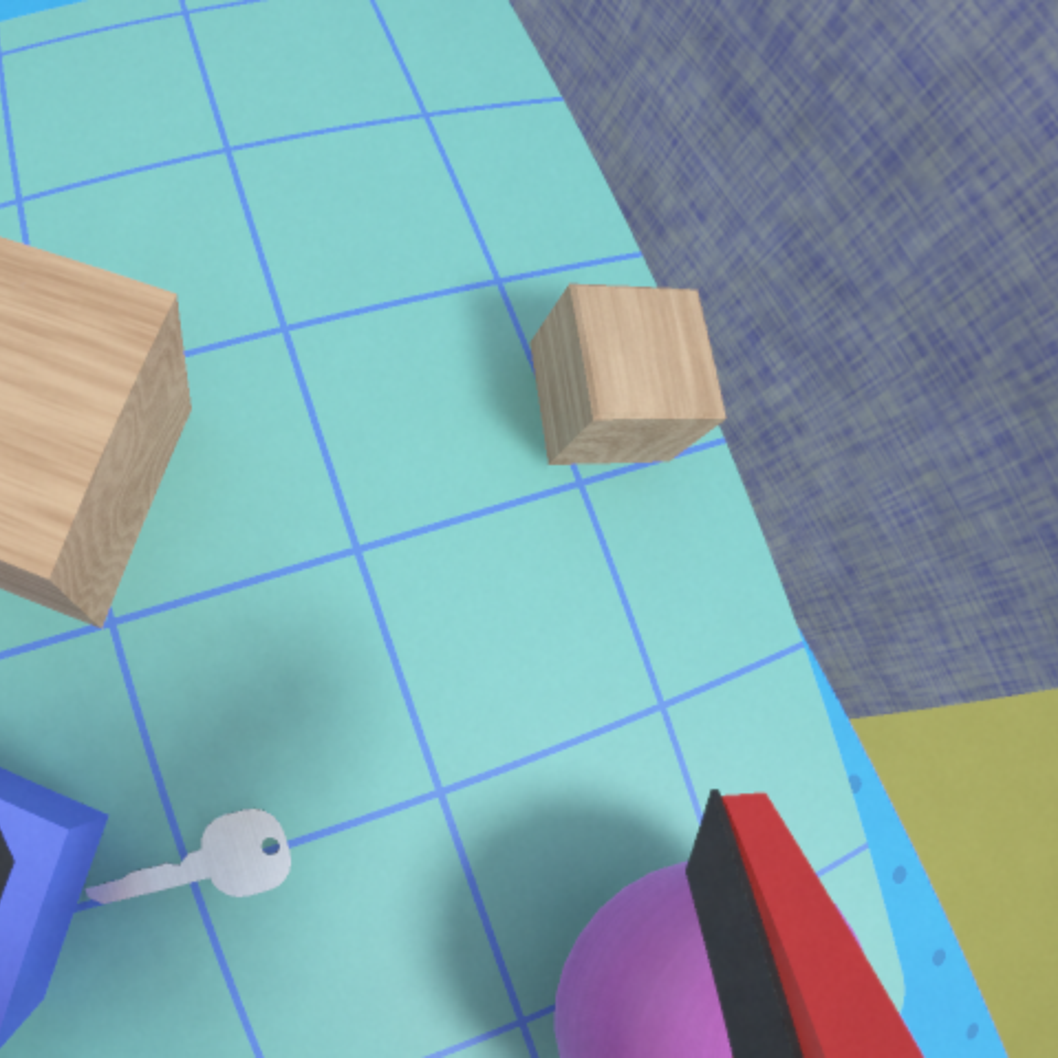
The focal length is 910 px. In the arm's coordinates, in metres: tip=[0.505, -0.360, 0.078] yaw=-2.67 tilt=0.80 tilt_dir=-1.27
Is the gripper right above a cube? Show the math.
Cube: at (31, 898)
Spot straight below the gripper: (304, 810)
Error right in the picture ≈ -0.049 m
Error up in the picture ≈ -0.015 m
Picture right, in the arm's axes = (cos(yaw), sin(yaw)) = (cos(-2.67), sin(-2.67)) = (-0.891, -0.454)
Picture up, in the arm's axes = (-sin(yaw), cos(yaw)) = (0.454, -0.891)
Move = error right × picture right + error up × picture up = -0.049 × (-0.891, -0.454) + (-0.015) × (0.454, -0.891) = (0.037, 0.036) m
Target = tip + move = (0.505, -0.360) + (0.037, 0.036) = (0.542, -0.324) m
Distance to move = √(0.037² + 0.036²) = 0.052 m
Lined up (within 0.02 m)? 0.052 ≥ 0.02, so no
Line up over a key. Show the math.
Key: at (217, 860)
Spot straight below the gripper: (304, 810)
Error right in the picture ≈ -0.019 m
Error up in the picture ≈ -0.011 m
Picture right, in the arm's axes = (cos(yaw), sin(yaw)) = (cos(-2.67), sin(-2.67)) = (-0.891, -0.454)
Picture up, in the arm's axes = (-sin(yaw), cos(yaw)) = (0.454, -0.891)
Move = error right × picture right + error up × picture up = -0.019 × (-0.891, -0.454) + (-0.011) × (0.454, -0.891) = (0.012, 0.018) m
Target = tip + move = (0.505, -0.360) + (0.012, 0.018) = (0.517, -0.342) m
Distance to move = √(0.012² + 0.018²) = 0.022 m
Lined up before the move (within 0.02 m)? 0.022 ≥ 0.02, so no
